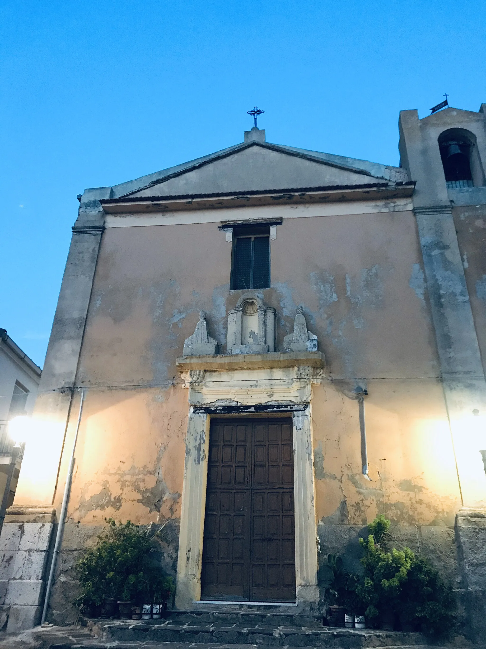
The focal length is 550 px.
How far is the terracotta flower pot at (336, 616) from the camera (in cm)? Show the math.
Edge pixels: (336, 605), (336, 626)
Real span ≈ 27.7 cm
Span in pixels = 626 - 605 = 21 px
Distance from the camera = focal length · real span / span in pixels = 550 · 27.7 / 21 = 725.5 cm
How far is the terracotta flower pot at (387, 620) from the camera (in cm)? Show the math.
Edge pixels: (387, 609), (387, 630)
Real span ≈ 26.4 cm
Span in pixels = 630 - 609 = 21 px
Distance from the camera = focal length · real span / span in pixels = 550 · 26.4 / 21 = 691.4 cm
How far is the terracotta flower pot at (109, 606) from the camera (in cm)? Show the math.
Edge pixels: (109, 598), (109, 617)
Real span ≈ 26.7 cm
Span in pixels = 617 - 598 = 19 px
Distance from the camera = focal length · real span / span in pixels = 550 · 26.7 / 19 = 772.9 cm
